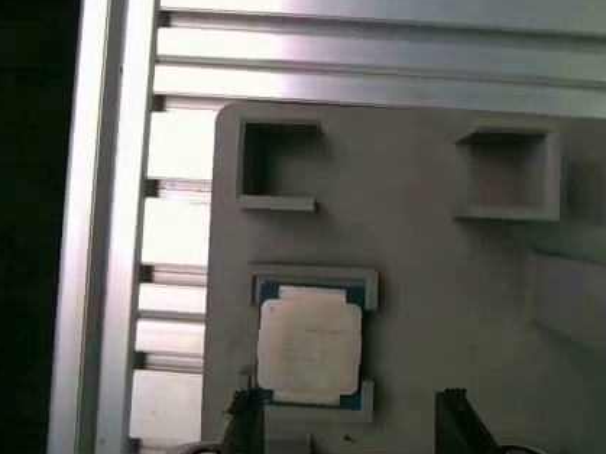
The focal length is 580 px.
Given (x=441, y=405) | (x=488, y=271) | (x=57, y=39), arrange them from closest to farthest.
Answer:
(x=441, y=405), (x=488, y=271), (x=57, y=39)

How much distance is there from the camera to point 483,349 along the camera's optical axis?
25.7 centimetres

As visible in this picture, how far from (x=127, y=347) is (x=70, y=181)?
0.082m

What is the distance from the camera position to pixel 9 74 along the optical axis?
111.1 centimetres

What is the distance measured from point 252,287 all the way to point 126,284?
0.064m

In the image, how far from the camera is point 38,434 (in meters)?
1.131

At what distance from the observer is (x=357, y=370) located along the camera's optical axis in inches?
9.61

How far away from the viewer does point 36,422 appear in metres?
1.130

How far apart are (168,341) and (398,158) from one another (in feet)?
0.442

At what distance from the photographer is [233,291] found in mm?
260

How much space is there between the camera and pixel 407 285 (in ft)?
0.844

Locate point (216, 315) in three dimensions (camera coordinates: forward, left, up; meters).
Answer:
(0.261, 0.039, -0.039)

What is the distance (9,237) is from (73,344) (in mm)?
972

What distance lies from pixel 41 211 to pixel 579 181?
3.516 feet

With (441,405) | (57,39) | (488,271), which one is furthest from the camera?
(57,39)

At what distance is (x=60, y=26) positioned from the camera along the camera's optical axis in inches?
43.35

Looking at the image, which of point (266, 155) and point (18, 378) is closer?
point (266, 155)

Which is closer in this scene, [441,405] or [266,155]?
[441,405]

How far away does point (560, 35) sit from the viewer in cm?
25.6

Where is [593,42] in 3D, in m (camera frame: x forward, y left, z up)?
(0.256, -0.135, 0.085)

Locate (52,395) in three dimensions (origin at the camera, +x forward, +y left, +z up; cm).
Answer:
(27.2, 11.6, -7.8)

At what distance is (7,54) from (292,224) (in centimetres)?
108.1

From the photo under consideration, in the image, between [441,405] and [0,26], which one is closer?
[441,405]
